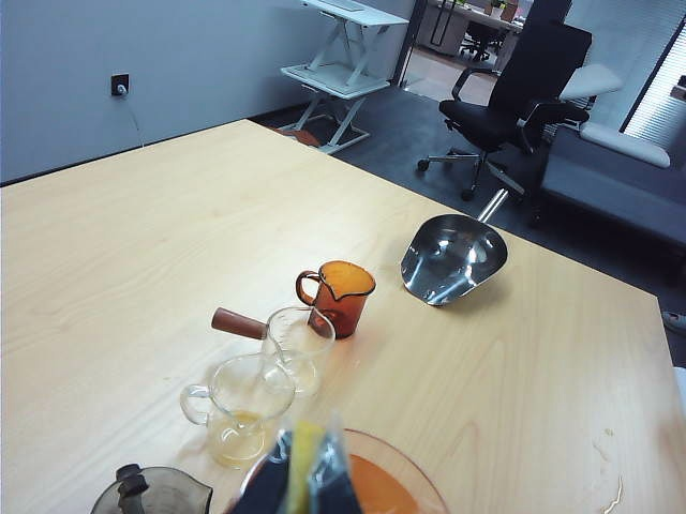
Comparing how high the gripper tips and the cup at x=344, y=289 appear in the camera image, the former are lower.
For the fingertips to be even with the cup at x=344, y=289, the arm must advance 13.2 inches.
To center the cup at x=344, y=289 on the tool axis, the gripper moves 0.1 inches left and 7.0 inches down.
